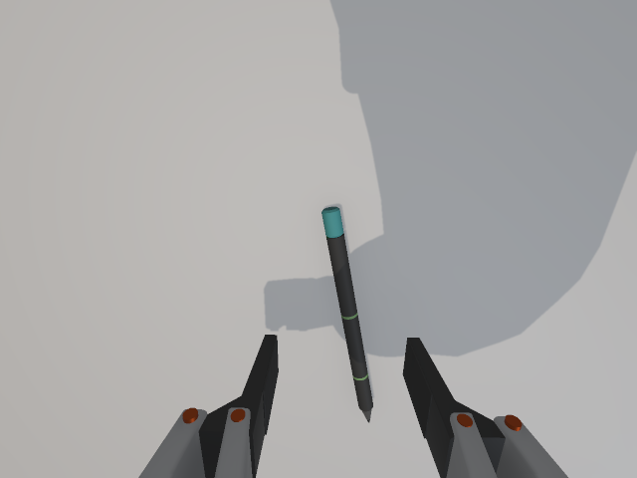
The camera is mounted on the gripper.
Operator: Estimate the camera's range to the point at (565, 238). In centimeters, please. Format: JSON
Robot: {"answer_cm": 16.2}
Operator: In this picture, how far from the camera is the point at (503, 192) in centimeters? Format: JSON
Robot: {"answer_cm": 15.4}
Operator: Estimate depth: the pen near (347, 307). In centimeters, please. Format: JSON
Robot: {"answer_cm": 16.1}
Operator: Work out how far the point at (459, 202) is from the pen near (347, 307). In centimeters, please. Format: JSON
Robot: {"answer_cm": 7.8}
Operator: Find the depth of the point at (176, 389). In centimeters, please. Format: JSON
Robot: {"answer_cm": 18.6}
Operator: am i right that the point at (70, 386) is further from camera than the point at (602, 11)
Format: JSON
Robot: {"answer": true}
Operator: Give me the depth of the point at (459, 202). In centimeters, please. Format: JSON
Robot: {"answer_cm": 15.5}
